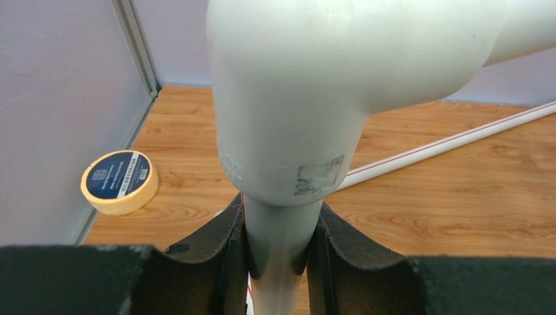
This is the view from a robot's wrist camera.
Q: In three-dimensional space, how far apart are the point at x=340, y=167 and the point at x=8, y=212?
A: 45 cm
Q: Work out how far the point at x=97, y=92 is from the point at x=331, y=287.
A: 58 cm
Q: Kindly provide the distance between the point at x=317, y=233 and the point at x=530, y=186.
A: 61 cm
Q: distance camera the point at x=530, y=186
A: 51 cm
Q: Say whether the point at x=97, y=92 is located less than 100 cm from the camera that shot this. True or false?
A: true
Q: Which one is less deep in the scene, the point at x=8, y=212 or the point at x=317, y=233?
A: the point at x=317, y=233
